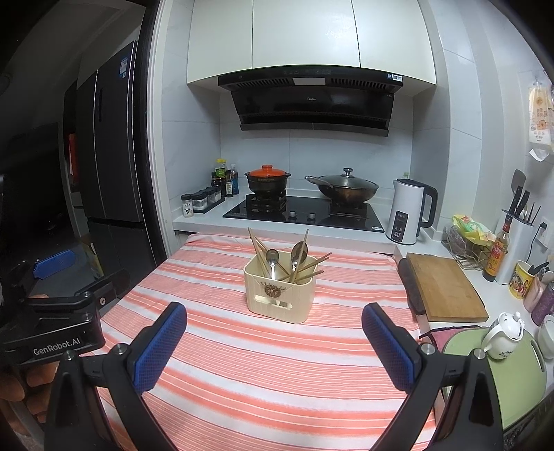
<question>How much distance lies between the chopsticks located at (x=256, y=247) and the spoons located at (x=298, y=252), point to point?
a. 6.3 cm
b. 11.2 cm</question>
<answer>b</answer>
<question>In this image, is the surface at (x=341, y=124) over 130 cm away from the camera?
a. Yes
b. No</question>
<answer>b</answer>
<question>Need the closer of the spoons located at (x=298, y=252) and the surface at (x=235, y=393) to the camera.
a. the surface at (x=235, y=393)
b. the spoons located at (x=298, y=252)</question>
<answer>a</answer>
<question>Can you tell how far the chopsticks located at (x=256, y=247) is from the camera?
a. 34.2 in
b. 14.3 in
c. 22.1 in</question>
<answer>c</answer>
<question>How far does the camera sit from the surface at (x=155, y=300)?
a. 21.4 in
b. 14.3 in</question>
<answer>a</answer>
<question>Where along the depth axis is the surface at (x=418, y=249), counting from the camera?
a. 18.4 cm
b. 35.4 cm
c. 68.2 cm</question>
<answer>c</answer>
